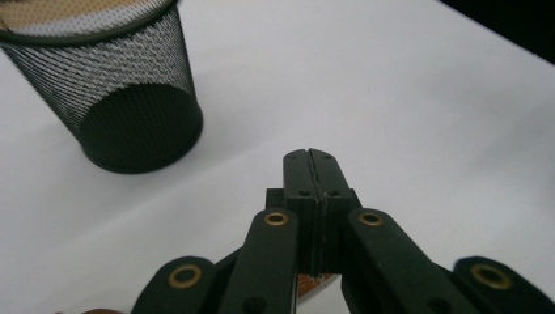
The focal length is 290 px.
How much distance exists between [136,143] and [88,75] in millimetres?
51

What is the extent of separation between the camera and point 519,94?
10.52 inches

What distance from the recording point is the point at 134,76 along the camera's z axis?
0.134 m

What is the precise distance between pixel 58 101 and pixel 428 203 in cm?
22.4

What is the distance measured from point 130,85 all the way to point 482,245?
222mm

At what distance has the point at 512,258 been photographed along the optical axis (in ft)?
0.569

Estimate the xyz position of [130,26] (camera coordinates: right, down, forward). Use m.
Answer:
(-0.061, -0.054, 0.117)

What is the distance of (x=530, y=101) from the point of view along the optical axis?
0.263m

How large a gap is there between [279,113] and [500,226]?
171 millimetres

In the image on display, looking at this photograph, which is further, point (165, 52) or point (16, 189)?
point (16, 189)

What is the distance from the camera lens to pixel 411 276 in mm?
52

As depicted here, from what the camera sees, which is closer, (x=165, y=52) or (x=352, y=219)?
(x=352, y=219)

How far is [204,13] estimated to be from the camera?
0.977ft

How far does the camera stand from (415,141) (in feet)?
0.727

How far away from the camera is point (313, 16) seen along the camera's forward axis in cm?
31.4

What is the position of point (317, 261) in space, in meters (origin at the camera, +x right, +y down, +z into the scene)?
(0.011, 0.028, 0.077)

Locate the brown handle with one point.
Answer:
(317, 285)

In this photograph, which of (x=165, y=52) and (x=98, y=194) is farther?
(x=98, y=194)
